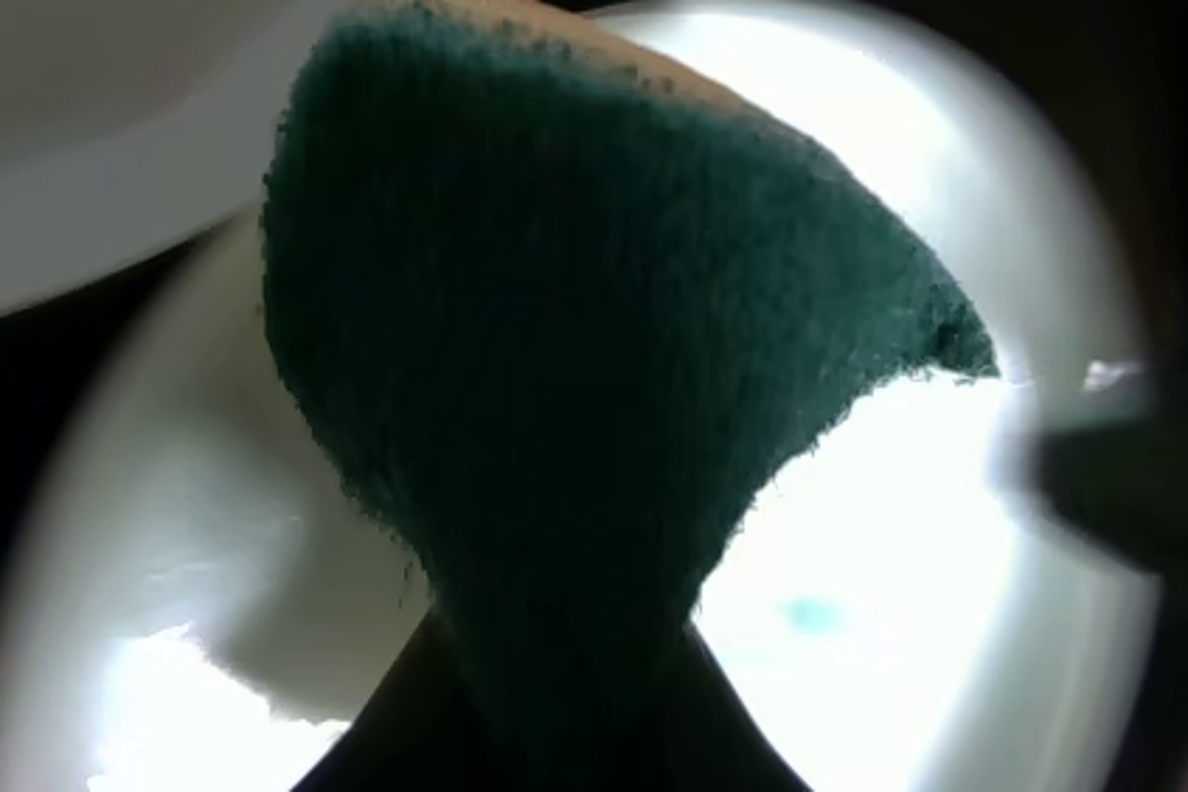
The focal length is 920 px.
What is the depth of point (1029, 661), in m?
0.203
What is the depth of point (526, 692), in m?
0.070
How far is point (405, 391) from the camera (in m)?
0.070
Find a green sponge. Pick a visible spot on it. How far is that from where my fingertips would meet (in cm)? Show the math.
Where the fingertips would meet: pixel (542, 611), depth ≈ 9.5 cm
Green sponge: pixel (599, 290), depth ≈ 6.8 cm
Forward = object depth − fingertip depth = 6.8 − 9.5 = -2.7 cm
Right of the fingertips ≈ 0.4 cm
Down from the fingertips ≈ -3.4 cm
Straight-line distance = √(forward² + right² + down²) = √((-2.7)² + 0.4² + (-3.4)²) = 4.4 cm
